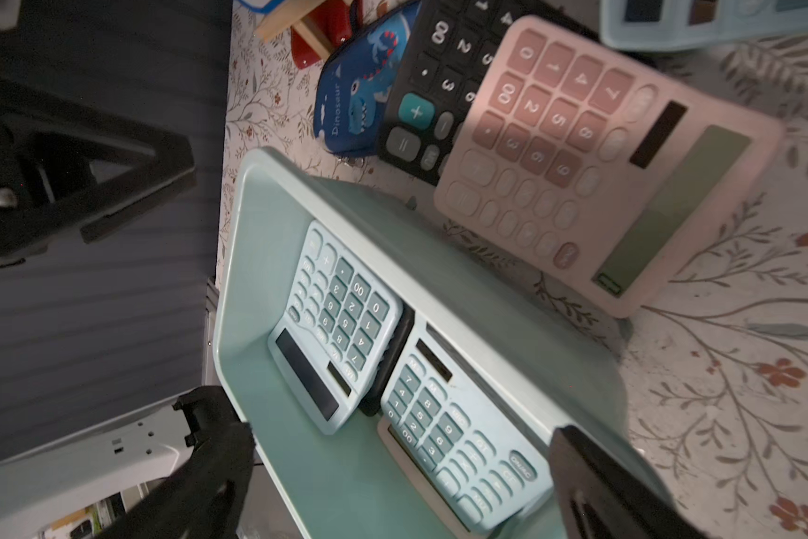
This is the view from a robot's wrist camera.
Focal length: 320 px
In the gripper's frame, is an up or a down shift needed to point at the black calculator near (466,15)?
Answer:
Up.
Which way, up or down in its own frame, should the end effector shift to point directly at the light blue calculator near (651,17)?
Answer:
Up.
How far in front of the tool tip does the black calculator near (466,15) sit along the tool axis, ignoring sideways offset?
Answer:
168 mm.
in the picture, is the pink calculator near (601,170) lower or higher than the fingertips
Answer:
Higher.
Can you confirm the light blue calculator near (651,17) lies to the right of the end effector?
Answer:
Yes.
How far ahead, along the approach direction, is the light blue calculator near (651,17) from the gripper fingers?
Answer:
146 mm.
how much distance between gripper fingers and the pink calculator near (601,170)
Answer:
184 mm.
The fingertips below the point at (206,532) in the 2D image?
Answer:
No.
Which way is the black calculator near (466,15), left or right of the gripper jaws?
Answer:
Right.
